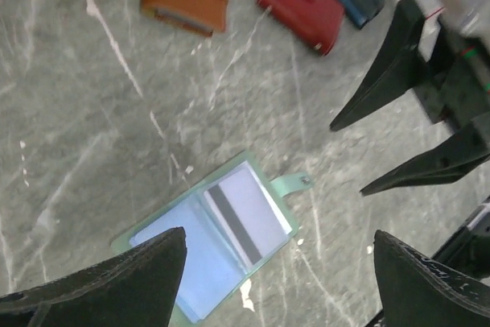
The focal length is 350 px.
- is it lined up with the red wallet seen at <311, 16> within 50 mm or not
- No.
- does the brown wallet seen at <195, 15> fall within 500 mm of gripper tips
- Yes.
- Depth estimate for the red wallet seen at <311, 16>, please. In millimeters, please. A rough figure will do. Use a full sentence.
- The range from the camera to the red wallet seen at <311, 16> is 416 mm.
